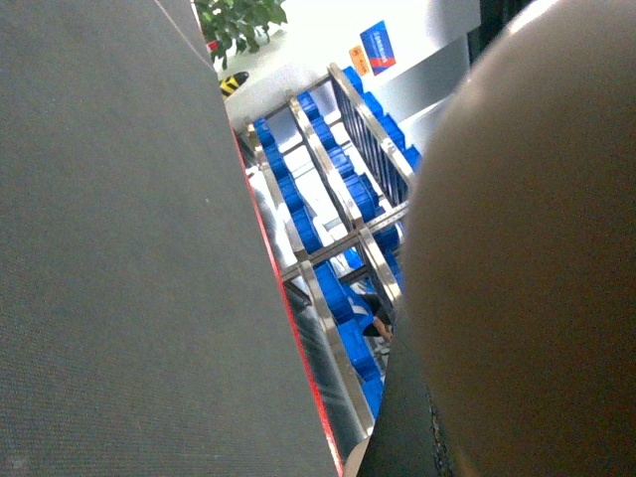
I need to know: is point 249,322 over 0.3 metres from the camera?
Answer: Yes.
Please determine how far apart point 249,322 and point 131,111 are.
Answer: 0.311 metres.
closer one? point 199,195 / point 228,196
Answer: Point 199,195.
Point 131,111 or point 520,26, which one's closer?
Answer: Point 520,26.
